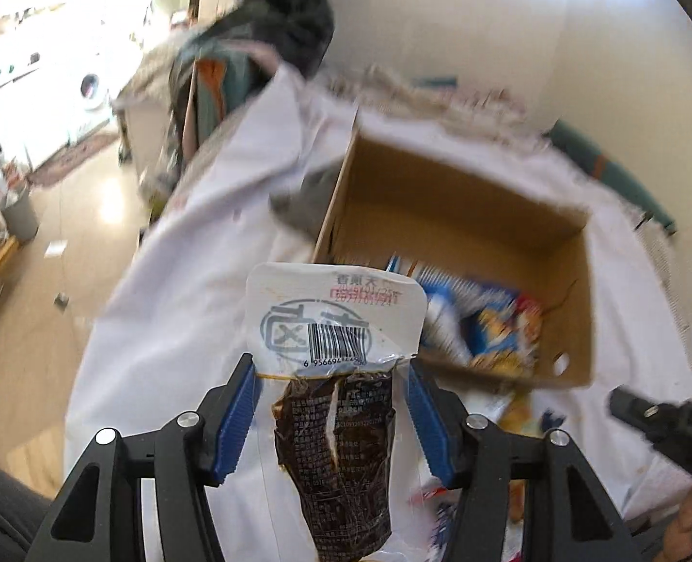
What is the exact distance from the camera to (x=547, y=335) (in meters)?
0.291

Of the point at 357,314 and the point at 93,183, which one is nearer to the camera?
the point at 357,314

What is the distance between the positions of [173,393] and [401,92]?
1156 mm

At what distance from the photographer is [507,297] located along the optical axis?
1.000 ft

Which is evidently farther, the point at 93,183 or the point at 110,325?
the point at 93,183

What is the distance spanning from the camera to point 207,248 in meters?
0.326

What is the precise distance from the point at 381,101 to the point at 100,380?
3.545 ft

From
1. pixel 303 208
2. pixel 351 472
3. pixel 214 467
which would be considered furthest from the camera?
pixel 303 208

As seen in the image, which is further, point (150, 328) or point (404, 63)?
point (404, 63)

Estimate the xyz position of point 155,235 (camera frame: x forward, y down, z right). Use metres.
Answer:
(0.293, -0.055, -0.220)

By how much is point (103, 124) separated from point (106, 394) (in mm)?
3004

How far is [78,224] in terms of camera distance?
3.092 ft

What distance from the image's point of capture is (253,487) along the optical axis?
0.585ft

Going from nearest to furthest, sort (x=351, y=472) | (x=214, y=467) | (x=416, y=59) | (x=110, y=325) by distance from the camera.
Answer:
(x=214, y=467), (x=351, y=472), (x=110, y=325), (x=416, y=59)

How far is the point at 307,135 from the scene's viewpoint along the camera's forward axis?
1.723 ft

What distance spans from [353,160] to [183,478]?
0.293 m

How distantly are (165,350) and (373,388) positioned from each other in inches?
8.44

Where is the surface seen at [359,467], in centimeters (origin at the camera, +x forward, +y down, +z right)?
(9.5, 6.9, 0.6)

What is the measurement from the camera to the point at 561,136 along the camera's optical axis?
3.672ft

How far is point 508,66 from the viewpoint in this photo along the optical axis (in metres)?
1.233

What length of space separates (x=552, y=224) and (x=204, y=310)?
1.278 feet

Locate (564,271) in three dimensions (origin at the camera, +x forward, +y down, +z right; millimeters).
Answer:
(287, -13, 261)

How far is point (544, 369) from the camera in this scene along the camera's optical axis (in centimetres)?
27.6
